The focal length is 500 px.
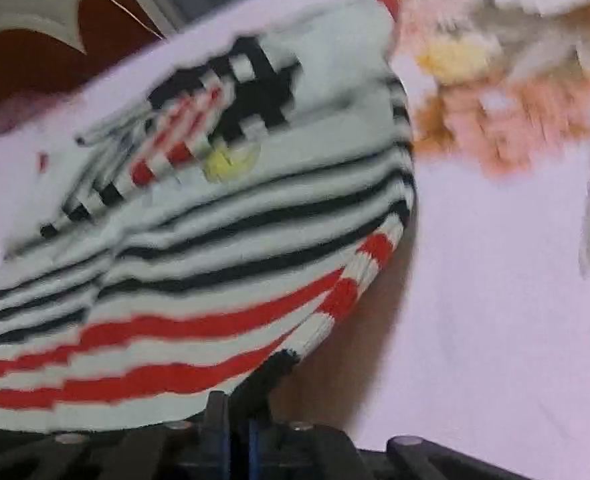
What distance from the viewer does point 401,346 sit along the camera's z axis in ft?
0.64

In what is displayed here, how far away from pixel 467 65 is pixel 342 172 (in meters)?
0.13

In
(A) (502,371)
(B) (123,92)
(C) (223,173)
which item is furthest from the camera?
(B) (123,92)

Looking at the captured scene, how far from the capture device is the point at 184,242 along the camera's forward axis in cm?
31.8

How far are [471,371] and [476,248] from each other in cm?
6.0

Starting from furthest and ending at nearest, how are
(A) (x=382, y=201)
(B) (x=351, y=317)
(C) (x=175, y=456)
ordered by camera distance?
(A) (x=382, y=201)
(B) (x=351, y=317)
(C) (x=175, y=456)

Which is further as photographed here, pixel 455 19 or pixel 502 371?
pixel 455 19

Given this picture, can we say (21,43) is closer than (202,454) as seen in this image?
No

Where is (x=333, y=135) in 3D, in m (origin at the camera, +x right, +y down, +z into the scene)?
(0.026, -0.068, 0.321)

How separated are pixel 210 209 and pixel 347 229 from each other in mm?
114

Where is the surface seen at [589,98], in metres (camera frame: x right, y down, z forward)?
(0.168, -0.083, 0.238)

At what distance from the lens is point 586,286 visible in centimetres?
17.2

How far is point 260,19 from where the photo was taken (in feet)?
2.01

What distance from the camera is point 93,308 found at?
1.028ft

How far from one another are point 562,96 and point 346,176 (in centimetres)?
13.9

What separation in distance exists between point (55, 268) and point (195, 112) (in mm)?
198

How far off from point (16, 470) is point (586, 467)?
0.523 ft

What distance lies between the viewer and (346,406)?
18.5cm

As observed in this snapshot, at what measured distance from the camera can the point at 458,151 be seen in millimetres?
262

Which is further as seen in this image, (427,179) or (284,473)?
(427,179)

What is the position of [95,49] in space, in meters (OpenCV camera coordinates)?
(-0.824, -0.835, 1.904)

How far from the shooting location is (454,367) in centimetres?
17.7

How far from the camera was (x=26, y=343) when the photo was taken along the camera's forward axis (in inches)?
13.21
